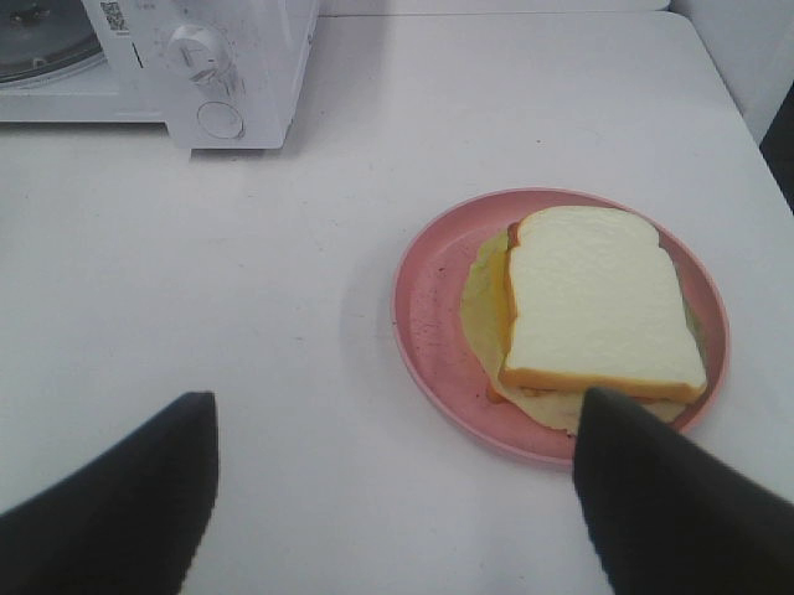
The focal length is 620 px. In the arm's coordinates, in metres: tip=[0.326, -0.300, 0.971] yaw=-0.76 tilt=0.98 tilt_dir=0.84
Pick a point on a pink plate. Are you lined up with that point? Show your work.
Pink plate: pixel (429, 298)
Where the gripper would land, going straight down: below the picture
Gap right in the picture ≈ 0.021 m
Gap up in the picture ≈ 0.193 m
Picture right, in the arm's axes = (cos(yaw), sin(yaw)) = (cos(-0.76), sin(-0.76)) = (0.725, -0.689)
Picture up, in the arm's axes = (-sin(yaw), cos(yaw)) = (0.689, 0.725)
Move = gap right · picture right + gap up · picture up = 0.021 · (0.725, -0.689) + 0.193 · (0.689, 0.725) = (0.148, 0.125) m
Target = tip + move = (0.326, -0.300) + (0.148, 0.125) = (0.474, -0.175) m
Length of the move = √(0.148² + 0.125²) = 0.194 m
Lined up (within 0.02 m)? 0.194 ≥ 0.02, so no
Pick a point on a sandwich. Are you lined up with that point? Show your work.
Sandwich: pixel (602, 304)
Where the gripper would land, going straight down: below the picture
Gap right in the picture ≈ 0.120 m
Gap up in the picture ≈ 0.154 m
Picture right, in the arm's axes = (cos(yaw), sin(yaw)) = (cos(-0.76), sin(-0.76)) = (0.725, -0.689)
Picture up, in the arm's axes = (-sin(yaw), cos(yaw)) = (0.689, 0.725)
Move = gap right · picture right + gap up · picture up = 0.120 · (0.725, -0.689) + 0.154 · (0.689, 0.725) = (0.193, 0.029) m
Target = tip + move = (0.326, -0.300) + (0.193, 0.029) = (0.519, -0.271) m
Length of the move = √(0.193² + 0.029²) = 0.195 m
Lined up (within 0.02 m)? 0.195 ≥ 0.02, so no
